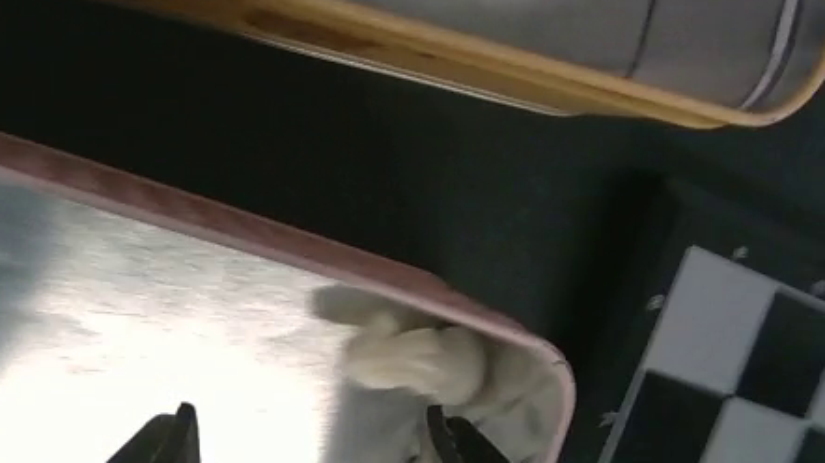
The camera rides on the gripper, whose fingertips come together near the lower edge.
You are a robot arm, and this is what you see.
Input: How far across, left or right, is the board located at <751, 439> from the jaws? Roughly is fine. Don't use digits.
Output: Right: twelve centimetres
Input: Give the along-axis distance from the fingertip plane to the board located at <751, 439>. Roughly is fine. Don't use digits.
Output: Eight centimetres
